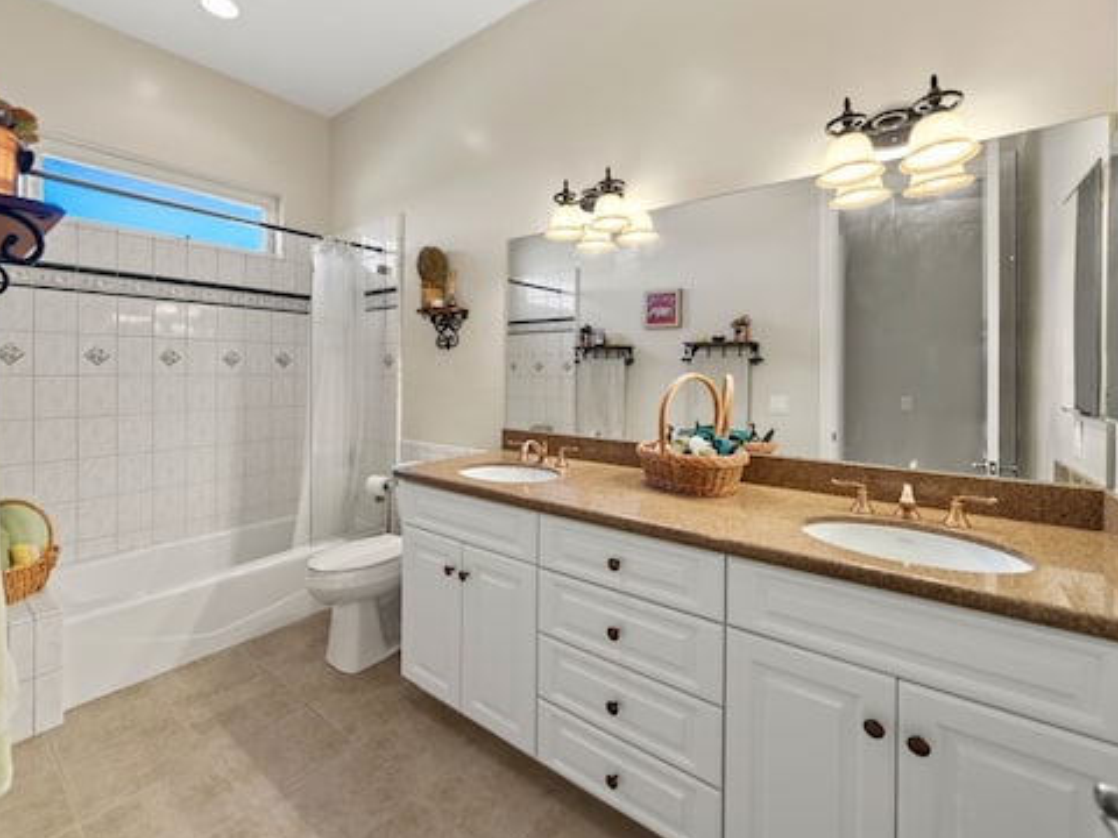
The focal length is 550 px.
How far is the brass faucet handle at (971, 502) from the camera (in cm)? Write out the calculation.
Edges: (949, 502), (997, 505)
True size: about 11.5 cm
Apparent size = sqrt((997 - 949)^2 + (505 - 502)^2) = 48 px
Depth = focal length * true size / apparent size = 550 * 11.5 / 48 = 131.8 cm
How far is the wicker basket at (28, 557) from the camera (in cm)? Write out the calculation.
Edges: (16, 497), (22, 602)
True size: about 38.0 cm
Apparent size = sqrt((22 - 16)^2 + (602 - 497)^2) = 105 px
Depth = focal length * true size / apparent size = 550 * 38.0 / 105 = 199.0 cm
